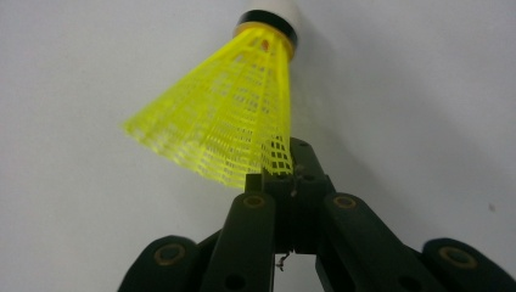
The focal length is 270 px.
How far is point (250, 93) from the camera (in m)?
0.09
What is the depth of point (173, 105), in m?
0.08
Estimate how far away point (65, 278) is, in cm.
14.7
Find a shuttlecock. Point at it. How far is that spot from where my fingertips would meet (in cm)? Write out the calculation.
Where the fingertips would meet: at (278, 161), depth ≈ 11.2 cm
Shuttlecock: at (213, 124), depth ≈ 8.7 cm
Ahead = object depth − fingertip depth = 8.7 − 11.2 = -2.5 cm
Right of the fingertips ≈ -2.3 cm
Down from the fingertips ≈ -1.3 cm
Distance = √(ahead² + right² + down²) = √((-2.5)² + (-2.3)² + (-1.3)²) = 3.6 cm
